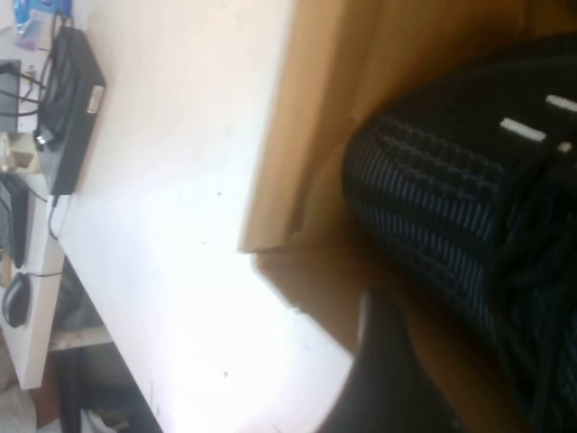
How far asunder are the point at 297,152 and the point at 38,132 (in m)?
0.797

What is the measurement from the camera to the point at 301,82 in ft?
0.652

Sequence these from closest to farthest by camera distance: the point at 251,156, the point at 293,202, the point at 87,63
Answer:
the point at 293,202
the point at 251,156
the point at 87,63

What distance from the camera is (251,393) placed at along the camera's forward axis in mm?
475

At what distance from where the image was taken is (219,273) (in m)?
0.510

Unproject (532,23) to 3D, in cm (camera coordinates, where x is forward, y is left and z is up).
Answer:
(24.8, -11.4, 9.1)

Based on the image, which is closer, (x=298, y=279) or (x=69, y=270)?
(x=298, y=279)

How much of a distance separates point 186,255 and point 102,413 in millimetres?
1071

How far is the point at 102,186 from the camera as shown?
2.502 ft

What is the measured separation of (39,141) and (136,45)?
1.097ft

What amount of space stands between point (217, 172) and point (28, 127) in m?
0.721

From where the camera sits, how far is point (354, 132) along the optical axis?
0.214 m

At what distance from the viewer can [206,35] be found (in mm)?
499

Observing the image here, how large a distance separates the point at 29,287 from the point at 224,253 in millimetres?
747

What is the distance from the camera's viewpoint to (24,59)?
1002 mm

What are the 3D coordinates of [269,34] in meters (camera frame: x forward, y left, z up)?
(0.420, 0.009, 0.145)

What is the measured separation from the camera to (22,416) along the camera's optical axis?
1.275 meters

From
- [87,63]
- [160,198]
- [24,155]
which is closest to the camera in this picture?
[160,198]

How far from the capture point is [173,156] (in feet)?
1.891

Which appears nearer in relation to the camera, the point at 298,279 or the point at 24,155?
the point at 298,279

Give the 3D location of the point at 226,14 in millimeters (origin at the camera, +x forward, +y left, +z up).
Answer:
(468, 46, 178)

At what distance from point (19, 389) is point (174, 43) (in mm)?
1039

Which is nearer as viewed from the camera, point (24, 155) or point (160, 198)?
point (160, 198)
